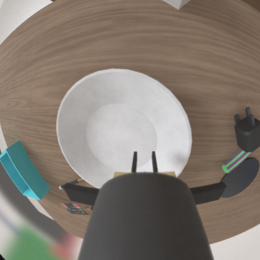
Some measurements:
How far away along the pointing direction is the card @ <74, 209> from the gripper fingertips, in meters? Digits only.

0.045

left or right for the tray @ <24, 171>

left

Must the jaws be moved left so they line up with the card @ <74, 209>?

yes

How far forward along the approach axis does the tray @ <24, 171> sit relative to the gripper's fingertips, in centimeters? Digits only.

1.5

